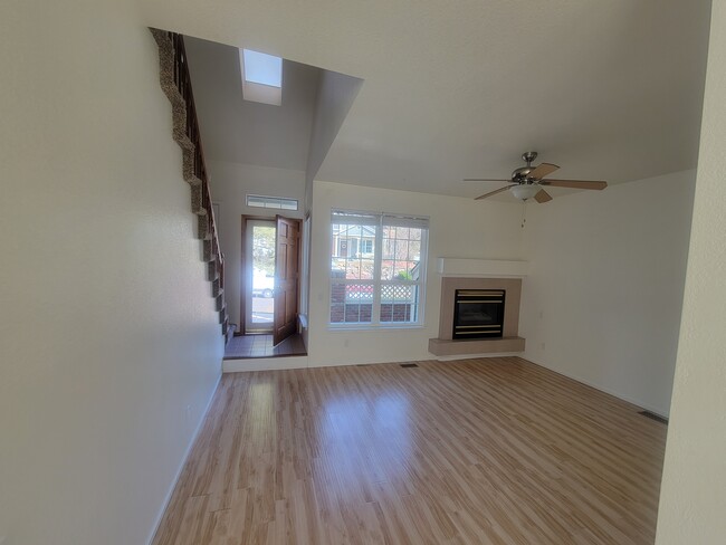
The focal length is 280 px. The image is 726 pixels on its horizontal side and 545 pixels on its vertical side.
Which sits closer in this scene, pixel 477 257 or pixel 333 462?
pixel 333 462

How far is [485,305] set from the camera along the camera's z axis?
475cm

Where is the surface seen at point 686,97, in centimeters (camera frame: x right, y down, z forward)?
(204, -110, 175)

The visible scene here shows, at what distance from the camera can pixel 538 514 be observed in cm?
173

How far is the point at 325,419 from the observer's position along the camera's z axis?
267cm

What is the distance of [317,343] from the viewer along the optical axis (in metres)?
3.98

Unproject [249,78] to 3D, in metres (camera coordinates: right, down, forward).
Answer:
(-1.56, -2.67, 3.82)

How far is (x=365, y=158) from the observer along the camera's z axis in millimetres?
3029

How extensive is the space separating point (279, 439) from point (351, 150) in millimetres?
2768

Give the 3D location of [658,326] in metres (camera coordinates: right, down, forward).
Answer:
(3.28, 0.60, 3.08)

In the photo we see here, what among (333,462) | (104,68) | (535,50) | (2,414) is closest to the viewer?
(2,414)

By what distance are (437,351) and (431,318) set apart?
0.51 metres

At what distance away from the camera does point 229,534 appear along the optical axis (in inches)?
59.8

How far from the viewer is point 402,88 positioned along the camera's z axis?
1804 millimetres

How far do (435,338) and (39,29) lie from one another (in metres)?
4.58

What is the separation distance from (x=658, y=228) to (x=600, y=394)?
2089 millimetres

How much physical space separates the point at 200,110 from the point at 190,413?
399cm

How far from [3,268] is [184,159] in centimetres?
161

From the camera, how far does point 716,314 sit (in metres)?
0.57

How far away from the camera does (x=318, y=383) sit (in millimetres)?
3459

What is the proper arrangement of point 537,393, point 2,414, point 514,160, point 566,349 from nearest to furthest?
1. point 2,414
2. point 514,160
3. point 537,393
4. point 566,349

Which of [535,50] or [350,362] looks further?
[350,362]

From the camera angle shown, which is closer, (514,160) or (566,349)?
(514,160)
